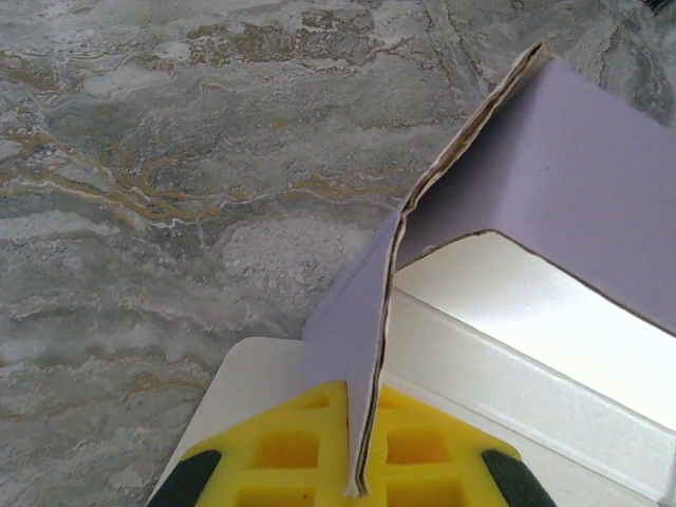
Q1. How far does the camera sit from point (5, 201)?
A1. roughly 0.167 meters

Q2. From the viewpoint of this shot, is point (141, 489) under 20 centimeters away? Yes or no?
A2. yes

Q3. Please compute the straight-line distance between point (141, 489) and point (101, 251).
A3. roughly 0.094 meters

